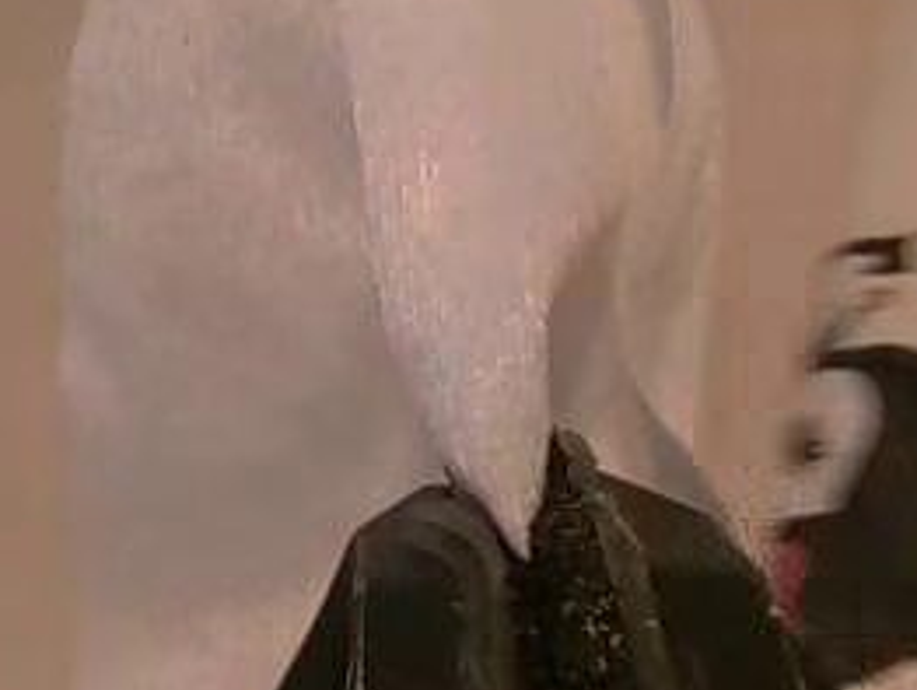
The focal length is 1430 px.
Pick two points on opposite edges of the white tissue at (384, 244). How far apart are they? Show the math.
Real size ~ 5.3 cm
Edge pixels: (69, 232), (709, 257)
Size in pixels = sqrt((709 - 69)**2 + (257 - 232)**2) = 640 px
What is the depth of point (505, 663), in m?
0.073
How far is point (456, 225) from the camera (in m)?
0.096
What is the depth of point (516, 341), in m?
0.092
